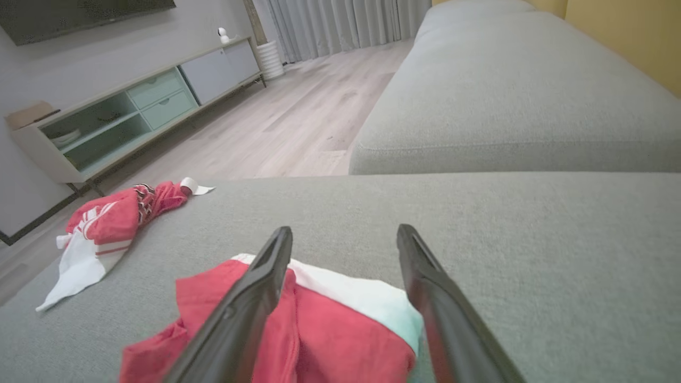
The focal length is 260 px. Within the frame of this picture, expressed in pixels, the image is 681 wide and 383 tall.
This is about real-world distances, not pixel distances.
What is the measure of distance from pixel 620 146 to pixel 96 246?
694mm

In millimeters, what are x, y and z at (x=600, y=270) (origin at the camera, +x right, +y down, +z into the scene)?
(181, 40, 176)

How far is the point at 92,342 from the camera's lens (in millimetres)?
244

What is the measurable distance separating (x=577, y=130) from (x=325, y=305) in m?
0.448

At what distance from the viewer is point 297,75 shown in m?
2.897

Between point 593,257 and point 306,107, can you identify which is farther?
point 306,107

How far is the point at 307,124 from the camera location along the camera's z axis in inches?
64.68

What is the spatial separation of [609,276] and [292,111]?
198.4 centimetres

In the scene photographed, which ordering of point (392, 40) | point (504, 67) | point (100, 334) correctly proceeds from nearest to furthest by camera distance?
1. point (100, 334)
2. point (504, 67)
3. point (392, 40)

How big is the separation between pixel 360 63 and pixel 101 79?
2139 millimetres

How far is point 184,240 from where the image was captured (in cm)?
33.3

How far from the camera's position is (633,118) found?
35.2 cm

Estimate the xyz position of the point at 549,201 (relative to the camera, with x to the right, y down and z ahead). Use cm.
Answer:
(19.6, -1.1, 24.2)

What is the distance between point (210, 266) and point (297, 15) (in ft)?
12.974

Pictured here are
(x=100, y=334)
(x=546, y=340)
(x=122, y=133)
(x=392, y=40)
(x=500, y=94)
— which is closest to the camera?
(x=546, y=340)

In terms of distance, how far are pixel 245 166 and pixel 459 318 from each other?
147.1 cm

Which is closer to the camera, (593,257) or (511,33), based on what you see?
(593,257)

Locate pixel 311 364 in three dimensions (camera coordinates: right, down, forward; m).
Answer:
(-0.015, 0.079, 0.136)

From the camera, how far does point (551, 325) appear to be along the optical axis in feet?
0.517

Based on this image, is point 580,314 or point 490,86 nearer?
point 580,314

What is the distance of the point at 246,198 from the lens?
0.391 metres

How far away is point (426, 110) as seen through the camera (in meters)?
0.504

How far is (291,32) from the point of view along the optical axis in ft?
11.214
